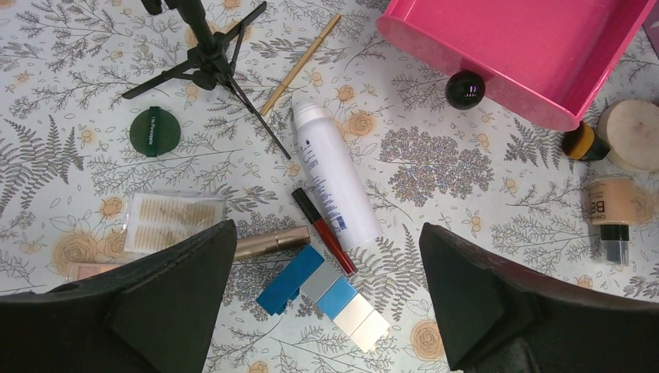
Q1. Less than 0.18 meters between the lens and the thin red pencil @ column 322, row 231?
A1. no

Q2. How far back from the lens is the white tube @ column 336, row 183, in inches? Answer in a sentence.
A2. The z-distance from the camera to the white tube @ column 336, row 183 is 12.5 inches.

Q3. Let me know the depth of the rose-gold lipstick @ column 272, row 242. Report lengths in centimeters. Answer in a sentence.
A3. The z-distance from the camera to the rose-gold lipstick @ column 272, row 242 is 32.6 centimeters.

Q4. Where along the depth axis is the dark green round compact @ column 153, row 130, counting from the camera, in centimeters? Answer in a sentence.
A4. Along the camera's viewing axis, the dark green round compact @ column 153, row 130 is 34.3 centimeters out.

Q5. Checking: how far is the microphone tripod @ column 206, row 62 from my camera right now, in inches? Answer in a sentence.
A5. In camera coordinates, the microphone tripod @ column 206, row 62 has a depth of 11.8 inches.

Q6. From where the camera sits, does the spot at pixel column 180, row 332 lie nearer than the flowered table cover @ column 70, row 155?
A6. yes

